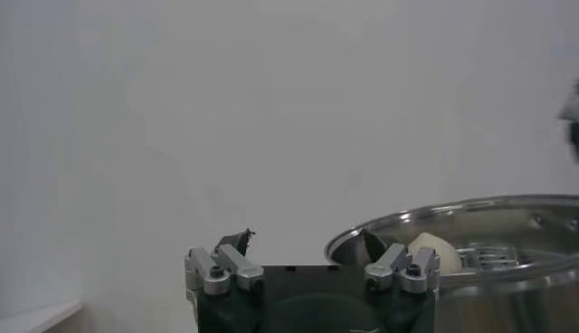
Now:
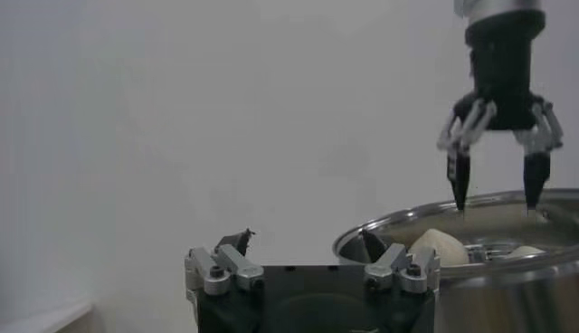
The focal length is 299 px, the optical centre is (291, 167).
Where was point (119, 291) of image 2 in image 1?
[110, 290]
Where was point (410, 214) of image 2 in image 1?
[404, 217]
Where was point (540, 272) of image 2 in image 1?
[533, 282]
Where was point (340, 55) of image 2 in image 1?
[337, 55]
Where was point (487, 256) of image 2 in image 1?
[479, 261]
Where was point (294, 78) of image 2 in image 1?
[290, 77]
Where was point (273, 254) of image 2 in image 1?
[267, 255]
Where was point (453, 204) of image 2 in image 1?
[447, 208]
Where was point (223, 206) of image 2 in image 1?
[216, 206]
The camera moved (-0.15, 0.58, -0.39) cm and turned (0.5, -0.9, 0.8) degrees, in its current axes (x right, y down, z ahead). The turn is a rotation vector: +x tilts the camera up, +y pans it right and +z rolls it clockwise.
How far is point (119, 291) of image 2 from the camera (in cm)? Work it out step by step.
Same point in image 1: (110, 290)
Lens distortion: small
With the camera's turn undone = (110, 290) rotated by (-0.5, 0.9, -0.8) degrees = (117, 294)
Shift in y = 294 − 291 = 3 px, too small to triangulate
Depth by eye ≈ 63.6 cm
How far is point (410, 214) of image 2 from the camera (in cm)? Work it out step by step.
Same point in image 1: (404, 217)
Lens distortion: small
With the camera's turn undone = (404, 217) rotated by (-0.5, 0.9, -0.8) degrees = (410, 218)
Shift in y = 218 − 214 = 4 px, too small to triangulate
Depth by eye ≈ 45.1 cm
